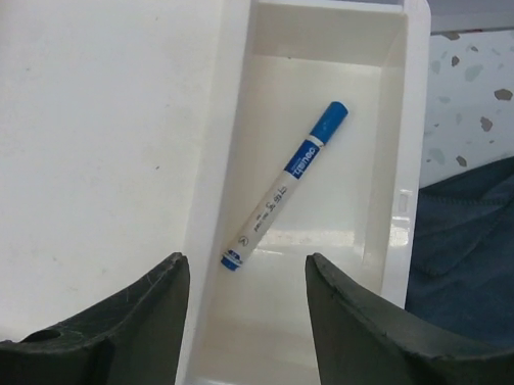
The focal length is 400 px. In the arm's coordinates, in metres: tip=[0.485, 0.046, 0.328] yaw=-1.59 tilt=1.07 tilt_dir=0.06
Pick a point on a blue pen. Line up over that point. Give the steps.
Blue pen: at (280, 191)
Where the gripper would land: (277, 276)
Error right in the picture ~ 0.003 m
Error up in the picture ~ 0.062 m
Picture right, in the arm's axes = (cos(yaw), sin(yaw)) = (cos(-1.59), sin(-1.59)) = (-0.019, -1.000)
Picture up, in the arm's axes = (-sin(yaw), cos(yaw)) = (1.000, -0.019)
Move = error right * picture right + error up * picture up = 0.003 * (-0.019, -1.000) + 0.062 * (1.000, -0.019) = (0.062, -0.004) m
Target = tip + move = (0.485, 0.046) + (0.062, -0.004) = (0.547, 0.042) m
Length of the move = sqrt(0.062**2 + (-0.004)**2) = 0.062 m
Already lined up (within 0.02 m)? 0.062 >= 0.02, so no
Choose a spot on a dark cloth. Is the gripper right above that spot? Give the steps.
Dark cloth: at (489, 271)
Where the gripper would land: (277, 276)
Error right in the picture ~ 0.206 m
Error up in the picture ~ 0.010 m
Picture right, in the arm's axes = (cos(yaw), sin(yaw)) = (cos(-1.59), sin(-1.59)) = (-0.019, -1.000)
Picture up, in the arm's axes = (-sin(yaw), cos(yaw)) = (1.000, -0.019)
Move = error right * picture right + error up * picture up = 0.206 * (-0.019, -1.000) + 0.010 * (1.000, -0.019) = (0.006, -0.206) m
Target = tip + move = (0.485, 0.046) + (0.006, -0.206) = (0.491, -0.160) m
Length of the move = sqrt(0.006**2 + (-0.206)**2) = 0.206 m
Lined up (within 0.02 m)? 0.206 >= 0.02, so no
